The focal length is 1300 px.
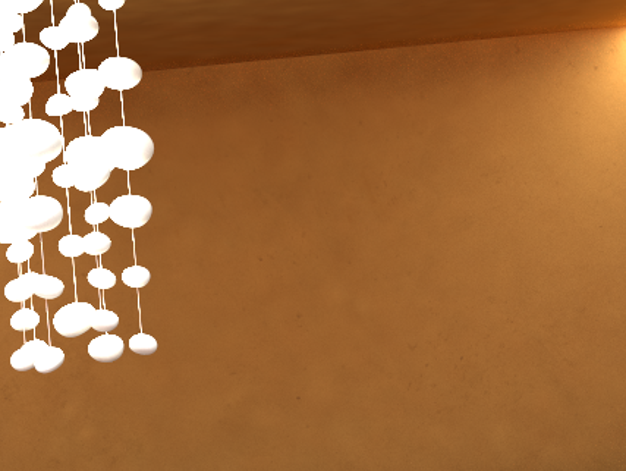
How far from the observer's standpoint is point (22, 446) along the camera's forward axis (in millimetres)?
8445

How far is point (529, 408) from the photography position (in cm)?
824

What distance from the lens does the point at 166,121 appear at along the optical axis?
27.6 ft

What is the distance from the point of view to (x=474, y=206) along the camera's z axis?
27.2 ft

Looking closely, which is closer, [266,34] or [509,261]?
[266,34]

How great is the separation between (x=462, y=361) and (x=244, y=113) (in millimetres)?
2113

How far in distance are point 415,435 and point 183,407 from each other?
1.50m

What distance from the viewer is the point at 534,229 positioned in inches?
325

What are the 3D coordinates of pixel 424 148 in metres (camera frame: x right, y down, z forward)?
(0.71, -0.55, 8.30)

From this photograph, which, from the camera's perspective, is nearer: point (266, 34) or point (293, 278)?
point (266, 34)

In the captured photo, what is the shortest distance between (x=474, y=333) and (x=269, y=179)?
1638 millimetres

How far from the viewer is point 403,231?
8.30 metres

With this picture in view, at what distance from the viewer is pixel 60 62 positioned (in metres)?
7.76

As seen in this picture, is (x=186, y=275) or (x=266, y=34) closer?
(x=266, y=34)

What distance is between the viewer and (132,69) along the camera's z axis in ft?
12.1

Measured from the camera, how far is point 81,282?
27.7 feet

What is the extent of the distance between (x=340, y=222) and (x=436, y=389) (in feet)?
4.03

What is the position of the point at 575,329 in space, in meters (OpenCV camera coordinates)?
(1.66, 0.59, 8.23)

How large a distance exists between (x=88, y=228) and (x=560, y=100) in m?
3.13

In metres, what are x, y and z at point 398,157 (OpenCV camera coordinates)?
(0.54, -0.49, 8.31)

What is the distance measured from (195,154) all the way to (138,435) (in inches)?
73.0
